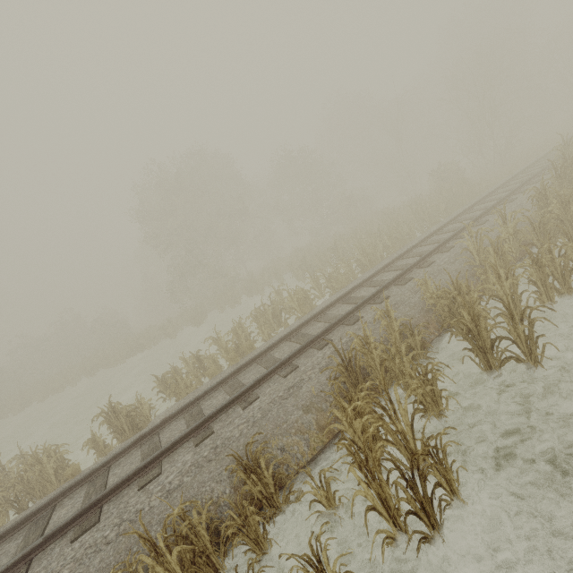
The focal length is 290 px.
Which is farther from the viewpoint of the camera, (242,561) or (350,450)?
(242,561)

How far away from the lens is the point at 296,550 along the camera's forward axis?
4.36m

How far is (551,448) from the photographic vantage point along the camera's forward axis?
3.97 m

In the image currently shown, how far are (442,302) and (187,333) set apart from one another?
22.6 meters

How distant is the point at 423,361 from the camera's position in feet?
21.2

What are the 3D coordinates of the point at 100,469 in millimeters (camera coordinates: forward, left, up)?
(7043, 4567, -4501)

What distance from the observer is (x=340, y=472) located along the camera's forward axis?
5.14 m

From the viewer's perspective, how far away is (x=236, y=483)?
5.04 metres

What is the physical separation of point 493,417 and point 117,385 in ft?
72.2

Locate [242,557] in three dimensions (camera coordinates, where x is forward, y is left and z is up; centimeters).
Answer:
(444, 69, -420)

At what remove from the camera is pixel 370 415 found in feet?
13.2

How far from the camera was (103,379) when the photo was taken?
24672 mm

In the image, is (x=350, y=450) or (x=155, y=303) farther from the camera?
(x=155, y=303)

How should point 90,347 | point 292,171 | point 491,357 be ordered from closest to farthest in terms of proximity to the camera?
point 491,357 → point 292,171 → point 90,347

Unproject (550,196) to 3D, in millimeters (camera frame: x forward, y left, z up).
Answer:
(8609, -7923, 2704)

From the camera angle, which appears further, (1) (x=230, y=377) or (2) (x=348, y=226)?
(2) (x=348, y=226)

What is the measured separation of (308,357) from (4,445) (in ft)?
83.5

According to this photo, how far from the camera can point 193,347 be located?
19375mm

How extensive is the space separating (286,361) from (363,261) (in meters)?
8.19

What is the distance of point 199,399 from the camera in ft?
26.7

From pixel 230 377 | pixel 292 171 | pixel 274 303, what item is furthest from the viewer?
pixel 292 171

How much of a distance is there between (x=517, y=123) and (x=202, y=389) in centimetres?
2925
